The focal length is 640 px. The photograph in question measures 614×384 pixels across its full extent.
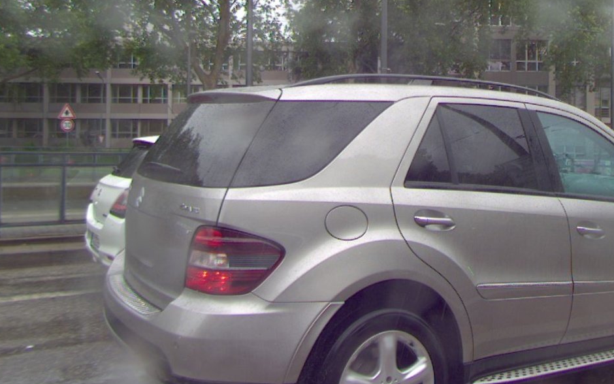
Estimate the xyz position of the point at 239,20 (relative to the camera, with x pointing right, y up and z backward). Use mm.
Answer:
(-3924, 9676, -37483)

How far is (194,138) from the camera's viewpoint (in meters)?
2.64

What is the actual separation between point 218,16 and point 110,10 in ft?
18.2

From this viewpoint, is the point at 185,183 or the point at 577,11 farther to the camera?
the point at 577,11

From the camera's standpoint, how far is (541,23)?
1889 inches

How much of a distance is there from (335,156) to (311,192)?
20 cm

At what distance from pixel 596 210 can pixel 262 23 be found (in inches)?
1436

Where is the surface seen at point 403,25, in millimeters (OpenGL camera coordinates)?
(5398, 8872, -34850)

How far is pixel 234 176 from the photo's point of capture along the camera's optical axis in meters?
2.68

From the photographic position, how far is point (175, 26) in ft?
113

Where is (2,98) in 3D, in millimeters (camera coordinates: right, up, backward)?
(-27212, 8244, -60014)

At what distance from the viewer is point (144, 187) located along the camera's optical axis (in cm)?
256

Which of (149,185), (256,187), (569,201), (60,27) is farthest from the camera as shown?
(60,27)

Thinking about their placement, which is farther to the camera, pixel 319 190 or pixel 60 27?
pixel 60 27

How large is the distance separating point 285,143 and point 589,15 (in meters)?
41.5

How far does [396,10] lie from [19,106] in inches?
1690

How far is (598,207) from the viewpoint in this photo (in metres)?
3.63

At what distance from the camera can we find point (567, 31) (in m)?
40.3

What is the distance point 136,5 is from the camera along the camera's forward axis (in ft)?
102

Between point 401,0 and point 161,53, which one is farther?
point 161,53

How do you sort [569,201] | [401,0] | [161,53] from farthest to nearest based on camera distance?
[161,53], [401,0], [569,201]

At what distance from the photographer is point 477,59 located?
49.1m

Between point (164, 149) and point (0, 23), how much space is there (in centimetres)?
4928
